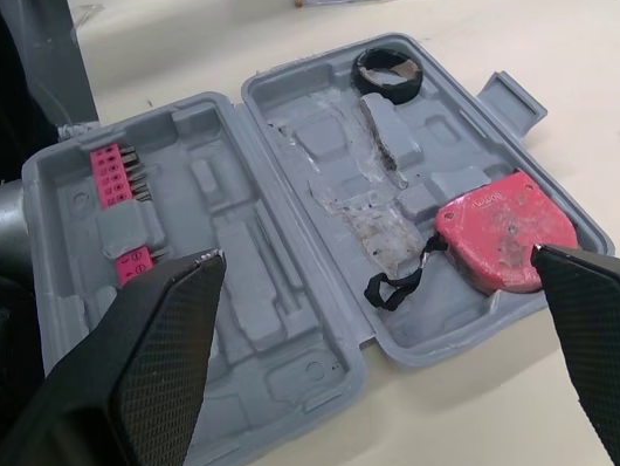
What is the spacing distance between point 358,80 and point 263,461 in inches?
8.51

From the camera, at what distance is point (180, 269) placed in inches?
3.32

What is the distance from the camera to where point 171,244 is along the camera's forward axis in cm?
23.7

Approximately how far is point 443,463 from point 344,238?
0.10 metres

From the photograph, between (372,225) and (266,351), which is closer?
(266,351)

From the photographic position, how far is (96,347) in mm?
65

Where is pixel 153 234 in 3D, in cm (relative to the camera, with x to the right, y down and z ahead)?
(-7.7, 0.1, 23.3)

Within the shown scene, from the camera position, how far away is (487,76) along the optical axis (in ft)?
1.00

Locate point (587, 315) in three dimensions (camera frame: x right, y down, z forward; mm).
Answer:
(49, 14, 78)

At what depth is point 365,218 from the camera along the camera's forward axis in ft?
0.78

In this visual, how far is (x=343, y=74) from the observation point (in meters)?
0.30

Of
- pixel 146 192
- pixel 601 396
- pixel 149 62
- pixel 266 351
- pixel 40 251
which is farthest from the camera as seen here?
pixel 149 62

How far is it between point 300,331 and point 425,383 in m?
0.06

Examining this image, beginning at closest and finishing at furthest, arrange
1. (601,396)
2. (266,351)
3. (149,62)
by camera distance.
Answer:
(601,396)
(266,351)
(149,62)

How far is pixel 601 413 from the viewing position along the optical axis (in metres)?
0.08

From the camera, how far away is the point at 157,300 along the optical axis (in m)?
0.07

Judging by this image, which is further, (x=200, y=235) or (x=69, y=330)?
(x=200, y=235)

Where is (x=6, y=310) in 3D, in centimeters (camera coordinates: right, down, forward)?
(-16.3, 4.2, 25.7)

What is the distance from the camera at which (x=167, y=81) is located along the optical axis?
1.065 feet

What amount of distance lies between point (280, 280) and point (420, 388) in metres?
0.08

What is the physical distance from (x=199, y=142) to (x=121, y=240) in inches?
3.14

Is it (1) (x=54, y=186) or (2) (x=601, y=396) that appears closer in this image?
(2) (x=601, y=396)
